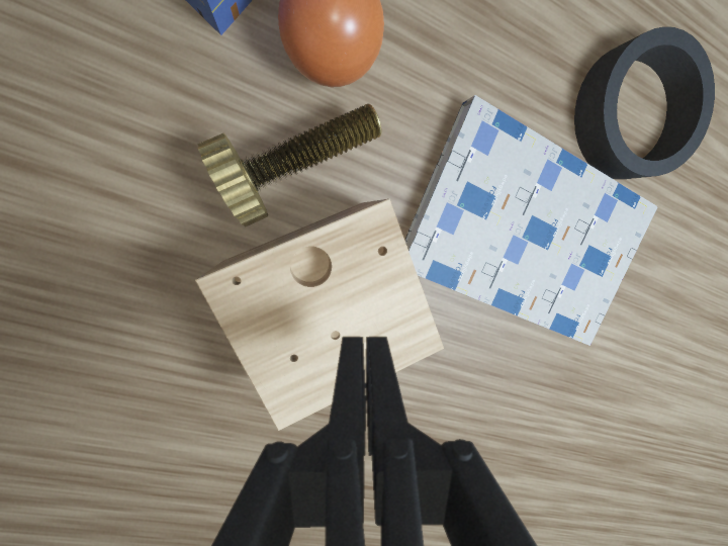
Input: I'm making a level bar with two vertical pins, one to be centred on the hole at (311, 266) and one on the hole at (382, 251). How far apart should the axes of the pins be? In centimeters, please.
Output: 4
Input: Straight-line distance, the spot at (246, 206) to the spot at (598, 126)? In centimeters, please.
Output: 24
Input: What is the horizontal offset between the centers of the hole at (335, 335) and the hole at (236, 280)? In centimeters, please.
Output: 5
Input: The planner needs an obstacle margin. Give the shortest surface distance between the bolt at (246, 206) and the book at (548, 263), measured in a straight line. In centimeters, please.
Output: 5
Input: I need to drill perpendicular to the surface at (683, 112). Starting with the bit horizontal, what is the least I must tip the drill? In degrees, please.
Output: 0
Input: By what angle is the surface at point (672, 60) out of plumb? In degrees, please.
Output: 0
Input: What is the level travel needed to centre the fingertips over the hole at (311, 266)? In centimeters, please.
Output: 4
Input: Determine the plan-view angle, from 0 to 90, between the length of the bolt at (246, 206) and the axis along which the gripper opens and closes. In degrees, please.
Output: 25
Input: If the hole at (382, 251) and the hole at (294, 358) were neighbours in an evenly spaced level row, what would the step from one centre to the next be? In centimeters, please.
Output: 7
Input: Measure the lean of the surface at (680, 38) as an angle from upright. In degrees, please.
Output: 90
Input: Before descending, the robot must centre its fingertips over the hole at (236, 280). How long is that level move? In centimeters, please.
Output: 6
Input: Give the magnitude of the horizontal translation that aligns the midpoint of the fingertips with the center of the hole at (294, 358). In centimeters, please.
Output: 3
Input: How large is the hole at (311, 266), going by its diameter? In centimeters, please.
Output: 2
